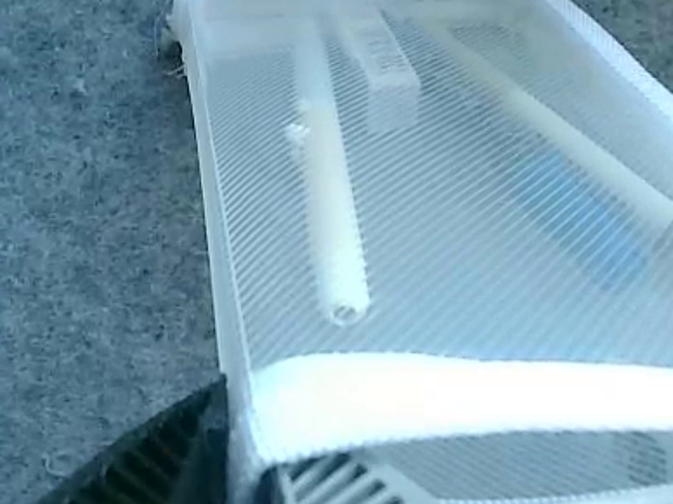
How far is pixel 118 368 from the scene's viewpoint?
26.4 centimetres

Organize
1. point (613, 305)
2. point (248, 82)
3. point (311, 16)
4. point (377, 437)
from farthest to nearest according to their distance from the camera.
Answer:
point (311, 16) > point (248, 82) > point (613, 305) > point (377, 437)

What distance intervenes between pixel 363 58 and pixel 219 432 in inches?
6.49

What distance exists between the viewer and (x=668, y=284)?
204 millimetres

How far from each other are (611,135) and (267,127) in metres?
0.10

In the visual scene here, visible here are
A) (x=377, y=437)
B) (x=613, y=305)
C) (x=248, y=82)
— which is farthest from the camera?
(x=248, y=82)

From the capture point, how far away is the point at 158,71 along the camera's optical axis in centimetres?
28.1

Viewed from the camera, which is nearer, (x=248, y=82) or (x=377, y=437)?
(x=377, y=437)

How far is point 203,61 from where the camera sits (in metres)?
0.25

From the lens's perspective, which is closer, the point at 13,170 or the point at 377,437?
the point at 377,437

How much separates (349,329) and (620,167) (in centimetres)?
9.7

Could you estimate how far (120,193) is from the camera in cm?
27.4

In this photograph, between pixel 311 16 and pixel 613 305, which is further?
pixel 311 16

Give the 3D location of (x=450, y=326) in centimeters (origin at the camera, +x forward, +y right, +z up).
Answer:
(19.5, 2.8, -1.8)

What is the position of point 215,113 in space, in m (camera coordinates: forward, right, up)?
(0.235, -0.036, 0.042)

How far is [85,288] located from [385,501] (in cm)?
19.1

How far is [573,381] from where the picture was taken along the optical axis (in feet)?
0.42

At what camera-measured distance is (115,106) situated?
0.28 metres

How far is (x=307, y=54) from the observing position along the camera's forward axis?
0.848ft

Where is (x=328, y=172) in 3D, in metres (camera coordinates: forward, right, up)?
(0.215, -0.002, 0.022)

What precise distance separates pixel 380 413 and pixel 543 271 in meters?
0.10

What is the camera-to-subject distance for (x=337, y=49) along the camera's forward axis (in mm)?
261

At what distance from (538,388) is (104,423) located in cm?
17.8
